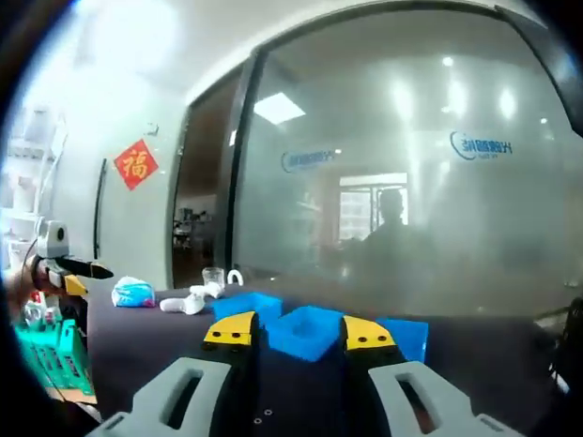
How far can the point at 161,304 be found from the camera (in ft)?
1.395

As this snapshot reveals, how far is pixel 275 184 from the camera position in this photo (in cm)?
82.4

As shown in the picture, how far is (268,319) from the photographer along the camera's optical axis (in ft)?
1.514

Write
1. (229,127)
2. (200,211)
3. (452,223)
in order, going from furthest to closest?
(200,211) > (229,127) > (452,223)

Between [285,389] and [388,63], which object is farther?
[388,63]

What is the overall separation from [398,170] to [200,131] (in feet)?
4.945

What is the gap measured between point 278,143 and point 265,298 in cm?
63.8

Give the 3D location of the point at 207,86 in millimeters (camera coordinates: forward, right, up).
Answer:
(1374, -761, 1171)

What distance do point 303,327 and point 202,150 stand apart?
1.404 meters

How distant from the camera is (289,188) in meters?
0.778

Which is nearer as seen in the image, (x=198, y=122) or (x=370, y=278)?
(x=370, y=278)

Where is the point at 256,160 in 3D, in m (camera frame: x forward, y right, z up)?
(0.909, -0.166, 0.273)

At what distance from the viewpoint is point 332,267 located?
648 mm

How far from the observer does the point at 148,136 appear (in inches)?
52.32

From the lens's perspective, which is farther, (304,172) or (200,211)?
(200,211)

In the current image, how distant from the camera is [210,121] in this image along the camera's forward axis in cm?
133.0

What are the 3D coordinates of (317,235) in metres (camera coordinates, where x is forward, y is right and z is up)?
(0.690, 0.092, -0.061)

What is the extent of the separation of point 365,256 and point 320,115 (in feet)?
1.840

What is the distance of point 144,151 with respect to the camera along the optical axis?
131.5cm

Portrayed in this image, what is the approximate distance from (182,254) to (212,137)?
98.6 cm

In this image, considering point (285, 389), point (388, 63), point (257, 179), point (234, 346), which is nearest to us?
point (234, 346)

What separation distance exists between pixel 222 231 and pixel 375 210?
705 mm

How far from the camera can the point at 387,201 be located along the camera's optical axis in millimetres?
556
